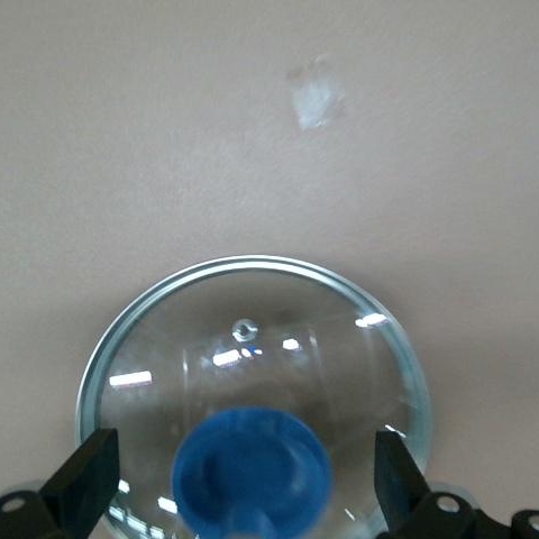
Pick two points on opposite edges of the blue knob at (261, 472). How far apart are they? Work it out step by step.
Physical span ≈ 6.6 cm
Edges: (172, 472), (331, 472)
Span in the image = 331 - 172 = 159 px
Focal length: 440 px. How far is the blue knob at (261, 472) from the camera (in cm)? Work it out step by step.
Depth = focal length * physical span / span in the image = 440 * 6.6 / 159 = 18.3 cm
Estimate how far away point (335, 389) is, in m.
0.218
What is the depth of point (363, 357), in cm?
21.7
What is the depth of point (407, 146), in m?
0.210
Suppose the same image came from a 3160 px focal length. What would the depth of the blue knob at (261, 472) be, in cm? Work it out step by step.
Depth = focal length * physical span / span in the image = 3160 * 6.6 / 159 = 131.2 cm
